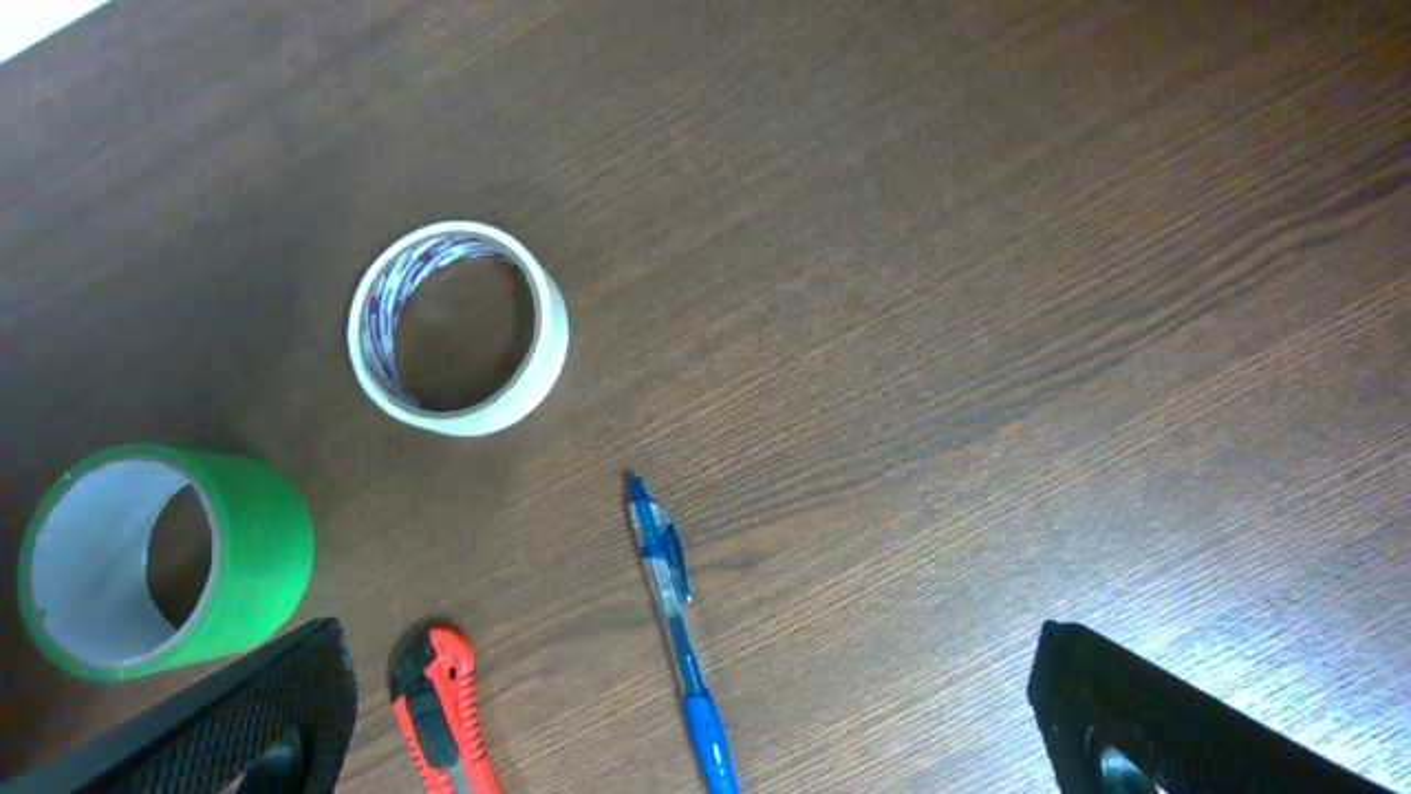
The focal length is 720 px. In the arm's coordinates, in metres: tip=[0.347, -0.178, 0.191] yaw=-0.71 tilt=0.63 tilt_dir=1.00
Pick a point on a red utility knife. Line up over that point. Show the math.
Red utility knife: pixel (433, 676)
Where the gripper would land: (752, 577)
Error right in the picture: about -0.129 m
Error up in the picture: about -0.040 m
Picture right, in the arm's axes = (cos(yaw), sin(yaw)) = (cos(-0.71), sin(-0.71)) = (0.758, -0.652)
Picture up, in the arm's axes = (-sin(yaw), cos(yaw)) = (0.652, 0.758)
Move = error right * picture right + error up * picture up = -0.129 * (0.758, -0.652) + (-0.040) * (0.652, 0.758) = (-0.124, 0.054) m
Goal = tip + move = (0.347, -0.178) + (-0.124, 0.054) = (0.223, -0.124) m
Length of the move = sqrt((-0.124)^2 + 0.054^2) = 0.135 m
Lined up before moving (within 0.02 m)? 0.135 >= 0.02, so no
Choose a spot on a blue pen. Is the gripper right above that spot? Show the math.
Blue pen: pixel (658, 541)
Where the gripper would land: (752, 577)
Error right in the picture: about -0.039 m
Error up in the picture: about 0.014 m
Picture right, in the arm's axes = (cos(yaw), sin(yaw)) = (cos(-0.71), sin(-0.71)) = (0.758, -0.652)
Picture up, in the arm's axes = (-sin(yaw), cos(yaw)) = (0.652, 0.758)
Move = error right * picture right + error up * picture up = -0.039 * (0.758, -0.652) + 0.014 * (0.652, 0.758) = (-0.020, 0.036) m
Goal = tip + move = (0.347, -0.178) + (-0.020, 0.036) = (0.327, -0.142) m
Length of the move = sqrt((-0.020)^2 + 0.036^2) = 0.041 m
Lined up (within 0.02 m)? 0.041 >= 0.02, so no
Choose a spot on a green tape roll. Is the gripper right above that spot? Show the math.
Green tape roll: pixel (100, 629)
Where the gripper would land: (752, 577)
Error right in the picture: about -0.262 m
Error up in the picture: about -0.022 m
Picture right, in the arm's axes = (cos(yaw), sin(yaw)) = (cos(-0.71), sin(-0.71)) = (0.758, -0.652)
Picture up, in the arm's axes = (-sin(yaw), cos(yaw)) = (0.652, 0.758)
Move = error right * picture right + error up * picture up = -0.262 * (0.758, -0.652) + (-0.022) * (0.652, 0.758) = (-0.213, 0.154) m
Goal = tip + move = (0.347, -0.178) + (-0.213, 0.154) = (0.134, -0.024) m
Length of the move = sqrt((-0.213)^2 + 0.154^2) = 0.263 m
Lined up (within 0.02 m)? 0.263 >= 0.02, so no
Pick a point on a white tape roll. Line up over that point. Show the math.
White tape roll: pixel (453, 241)
Where the gripper would land: (752, 577)
Error right in the picture: about -0.130 m
Error up in the picture: about 0.143 m
Picture right, in the arm's axes = (cos(yaw), sin(yaw)) = (cos(-0.71), sin(-0.71)) = (0.758, -0.652)
Picture up, in the arm's axes = (-sin(yaw), cos(yaw)) = (0.652, 0.758)
Move = error right * picture right + error up * picture up = -0.130 * (0.758, -0.652) + 0.143 * (0.652, 0.758) = (-0.005, 0.193) m
Goal = tip + move = (0.347, -0.178) + (-0.005, 0.193) = (0.342, 0.015) m
Length of the move = sqrt((-0.005)^2 + 0.193^2) = 0.193 m
Lined up before moving (within 0.02 m)? 0.193 >= 0.02, so no
